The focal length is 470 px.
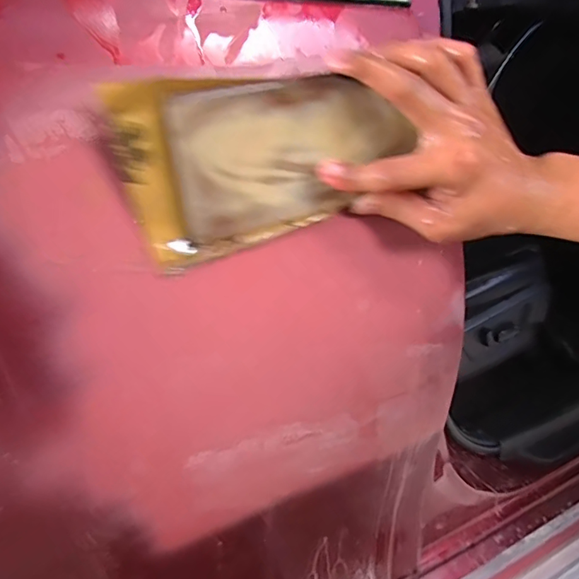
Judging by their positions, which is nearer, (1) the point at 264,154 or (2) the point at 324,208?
(1) the point at 264,154

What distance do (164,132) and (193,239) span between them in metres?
0.064

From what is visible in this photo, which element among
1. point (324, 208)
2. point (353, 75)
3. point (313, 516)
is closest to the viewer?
point (353, 75)

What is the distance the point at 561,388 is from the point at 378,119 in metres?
0.926

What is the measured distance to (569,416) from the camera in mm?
943

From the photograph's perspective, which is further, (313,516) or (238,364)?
(313,516)

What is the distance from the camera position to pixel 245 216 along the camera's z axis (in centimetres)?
29.8

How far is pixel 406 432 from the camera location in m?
0.459

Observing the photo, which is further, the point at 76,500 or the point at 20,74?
the point at 76,500

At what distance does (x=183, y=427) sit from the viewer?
0.347 metres

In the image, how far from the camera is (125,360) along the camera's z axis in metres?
0.300

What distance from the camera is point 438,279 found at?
39.4 cm

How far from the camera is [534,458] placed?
883 mm

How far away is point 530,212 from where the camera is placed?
0.316 meters

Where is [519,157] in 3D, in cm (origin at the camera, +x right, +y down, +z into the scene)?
(15.6, -9.0, 32.0)

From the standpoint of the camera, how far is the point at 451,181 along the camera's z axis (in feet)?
0.946

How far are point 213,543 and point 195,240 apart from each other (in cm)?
25.8

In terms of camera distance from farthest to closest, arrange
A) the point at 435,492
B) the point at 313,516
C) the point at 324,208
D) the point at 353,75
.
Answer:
1. the point at 435,492
2. the point at 313,516
3. the point at 324,208
4. the point at 353,75

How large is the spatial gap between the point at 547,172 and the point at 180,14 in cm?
25.7

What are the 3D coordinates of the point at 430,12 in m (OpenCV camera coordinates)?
(0.120, -0.236, 0.402)

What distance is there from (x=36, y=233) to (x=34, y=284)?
28 millimetres

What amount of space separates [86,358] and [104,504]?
0.363ft

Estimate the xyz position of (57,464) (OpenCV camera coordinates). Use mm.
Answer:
(-144, 109, 293)
